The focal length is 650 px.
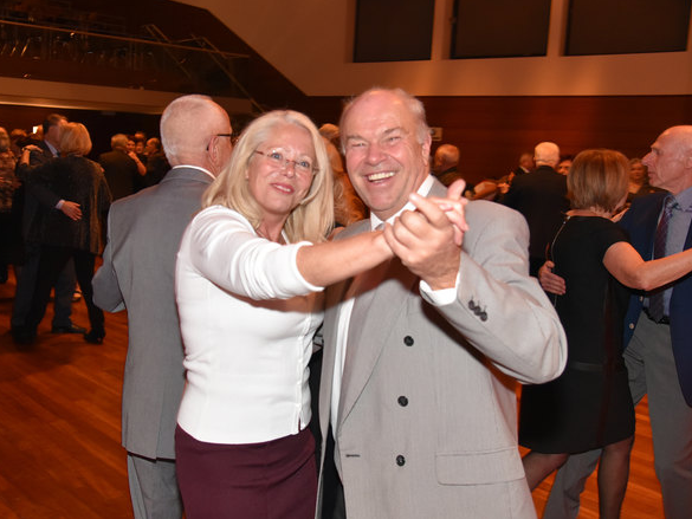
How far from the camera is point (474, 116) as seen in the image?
1190cm

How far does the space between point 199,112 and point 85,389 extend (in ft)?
9.39

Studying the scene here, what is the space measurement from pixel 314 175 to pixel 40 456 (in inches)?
104

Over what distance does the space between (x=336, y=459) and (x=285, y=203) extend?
0.71m

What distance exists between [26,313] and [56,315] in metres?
0.26

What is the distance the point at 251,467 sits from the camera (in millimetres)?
1719

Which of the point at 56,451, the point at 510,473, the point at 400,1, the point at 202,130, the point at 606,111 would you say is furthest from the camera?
the point at 400,1

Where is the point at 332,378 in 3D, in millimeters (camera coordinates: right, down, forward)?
(-35, 318, 1729)

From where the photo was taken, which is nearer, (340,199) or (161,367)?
(161,367)

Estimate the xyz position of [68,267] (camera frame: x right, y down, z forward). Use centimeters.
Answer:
(-256, 8, 597)

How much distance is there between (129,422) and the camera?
2.27m

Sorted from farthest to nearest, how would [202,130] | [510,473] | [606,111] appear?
[606,111] > [202,130] > [510,473]

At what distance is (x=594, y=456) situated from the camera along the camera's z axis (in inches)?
112

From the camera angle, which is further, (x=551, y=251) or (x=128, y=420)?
(x=551, y=251)

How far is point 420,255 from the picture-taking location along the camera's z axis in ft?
3.42

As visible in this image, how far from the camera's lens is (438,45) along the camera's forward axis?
39.9 ft

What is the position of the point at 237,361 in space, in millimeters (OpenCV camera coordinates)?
(-281, 263, 1677)

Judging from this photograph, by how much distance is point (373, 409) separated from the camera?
1535mm

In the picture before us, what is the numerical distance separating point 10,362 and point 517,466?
4707mm

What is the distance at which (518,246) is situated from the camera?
1425 millimetres

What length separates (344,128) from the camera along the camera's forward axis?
1760 mm

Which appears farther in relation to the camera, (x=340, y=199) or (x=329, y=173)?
(x=340, y=199)

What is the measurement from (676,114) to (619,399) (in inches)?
330
